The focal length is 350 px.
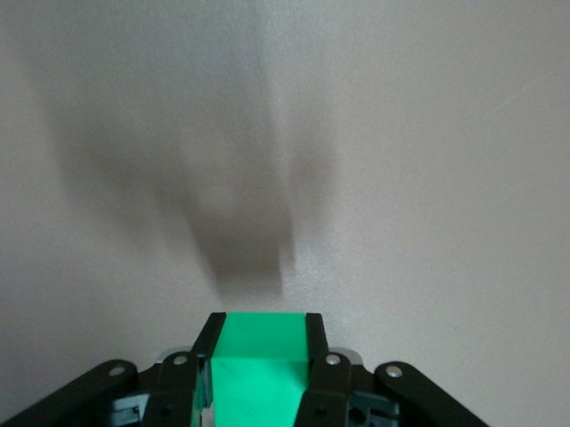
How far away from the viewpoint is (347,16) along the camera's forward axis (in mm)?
165

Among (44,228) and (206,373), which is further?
(44,228)

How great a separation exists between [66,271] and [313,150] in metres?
0.152

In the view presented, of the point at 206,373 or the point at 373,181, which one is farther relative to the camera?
the point at 373,181

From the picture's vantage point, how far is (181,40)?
16.4 cm

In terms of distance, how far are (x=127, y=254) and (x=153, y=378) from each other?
3.71 inches

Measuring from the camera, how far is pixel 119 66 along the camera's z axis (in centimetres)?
16.7

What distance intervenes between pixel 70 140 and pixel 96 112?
0.020 meters

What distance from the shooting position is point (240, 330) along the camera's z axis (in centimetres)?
14.2

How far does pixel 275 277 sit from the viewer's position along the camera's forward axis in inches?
7.86

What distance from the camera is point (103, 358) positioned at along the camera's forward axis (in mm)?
204

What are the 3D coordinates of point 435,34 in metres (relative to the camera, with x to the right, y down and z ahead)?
(0.073, -0.091, 0.170)

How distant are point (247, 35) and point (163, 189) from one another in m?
0.089

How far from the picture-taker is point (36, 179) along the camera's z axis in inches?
7.00

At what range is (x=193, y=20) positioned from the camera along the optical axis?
0.532ft

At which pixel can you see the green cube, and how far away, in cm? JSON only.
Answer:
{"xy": [259, 360], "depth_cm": 12.6}

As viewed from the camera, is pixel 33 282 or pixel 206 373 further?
pixel 33 282

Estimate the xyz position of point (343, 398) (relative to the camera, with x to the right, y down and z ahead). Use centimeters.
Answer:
(1.5, 4.8, 9.1)
